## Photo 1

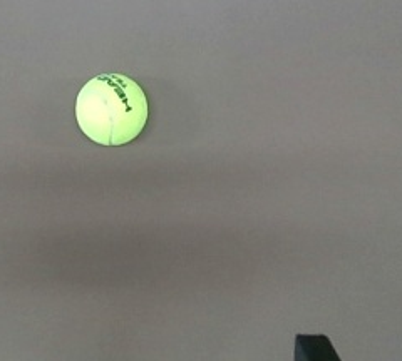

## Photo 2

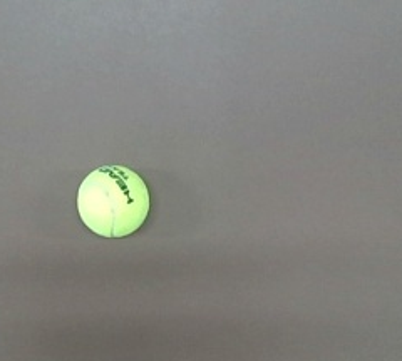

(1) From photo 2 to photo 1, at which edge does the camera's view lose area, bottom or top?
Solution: Top
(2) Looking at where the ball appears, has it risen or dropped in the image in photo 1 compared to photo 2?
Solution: Risen
